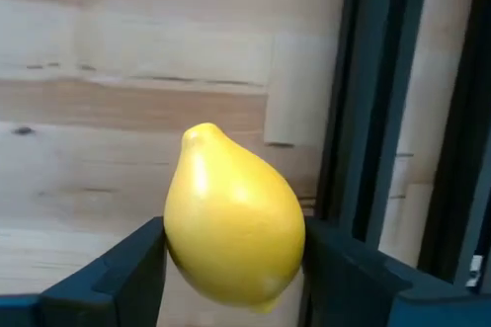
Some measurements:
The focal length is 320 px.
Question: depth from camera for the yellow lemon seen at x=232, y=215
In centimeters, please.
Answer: Approximately 9.0 cm.

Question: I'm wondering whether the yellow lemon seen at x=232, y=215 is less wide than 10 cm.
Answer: yes

